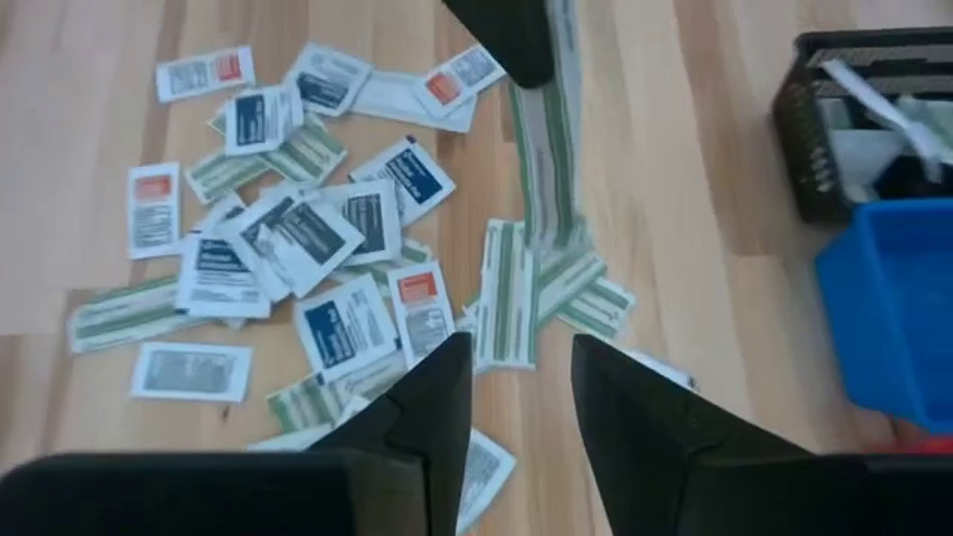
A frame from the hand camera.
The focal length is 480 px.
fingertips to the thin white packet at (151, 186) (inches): 11.8
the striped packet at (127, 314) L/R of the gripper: left
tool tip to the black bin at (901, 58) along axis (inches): 8.9
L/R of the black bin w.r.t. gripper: right
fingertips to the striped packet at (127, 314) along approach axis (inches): 6.2
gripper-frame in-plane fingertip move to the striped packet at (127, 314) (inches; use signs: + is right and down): [-8.5, 2.7]
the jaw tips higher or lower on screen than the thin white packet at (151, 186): lower
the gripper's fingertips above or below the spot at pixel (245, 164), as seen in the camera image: below
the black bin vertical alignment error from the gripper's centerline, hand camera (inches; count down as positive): -2.9
